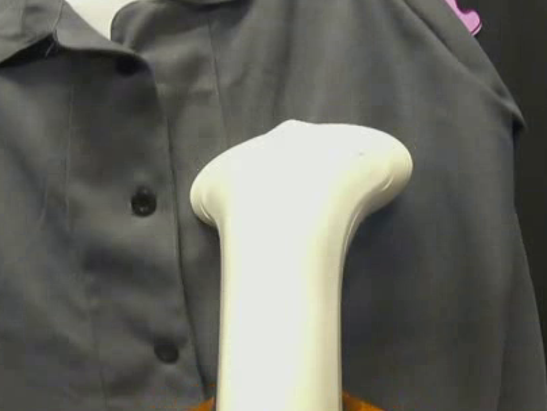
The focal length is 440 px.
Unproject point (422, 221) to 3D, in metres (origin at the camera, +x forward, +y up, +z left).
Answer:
(0.225, -0.009, -0.079)

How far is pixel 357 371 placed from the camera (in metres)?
0.228

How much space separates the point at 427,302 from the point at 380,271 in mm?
32

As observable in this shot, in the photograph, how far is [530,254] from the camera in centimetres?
82.0

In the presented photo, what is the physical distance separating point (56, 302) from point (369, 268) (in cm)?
19.1

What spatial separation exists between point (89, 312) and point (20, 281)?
0.179 feet

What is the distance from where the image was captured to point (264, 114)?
25.2 cm

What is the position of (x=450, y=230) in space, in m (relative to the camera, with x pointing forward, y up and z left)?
(0.216, -0.014, -0.091)

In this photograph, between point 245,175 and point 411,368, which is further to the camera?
point 411,368

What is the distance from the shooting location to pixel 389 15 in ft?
0.828

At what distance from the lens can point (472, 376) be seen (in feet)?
0.672

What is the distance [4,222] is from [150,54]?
15.6 cm

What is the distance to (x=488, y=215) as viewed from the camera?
204 millimetres

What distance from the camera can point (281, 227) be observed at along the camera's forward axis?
0.140m

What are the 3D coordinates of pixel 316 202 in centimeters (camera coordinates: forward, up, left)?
(14.8, 0.1, -1.4)

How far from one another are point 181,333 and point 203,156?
11.5 cm

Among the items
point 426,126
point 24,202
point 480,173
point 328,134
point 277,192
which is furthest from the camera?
point 24,202

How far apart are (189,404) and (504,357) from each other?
183 mm

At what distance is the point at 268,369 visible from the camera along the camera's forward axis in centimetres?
10.7

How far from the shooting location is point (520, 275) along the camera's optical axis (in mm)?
219

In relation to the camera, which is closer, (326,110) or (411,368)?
(411,368)

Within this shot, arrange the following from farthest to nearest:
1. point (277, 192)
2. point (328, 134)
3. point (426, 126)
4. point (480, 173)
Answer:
point (426, 126)
point (480, 173)
point (328, 134)
point (277, 192)
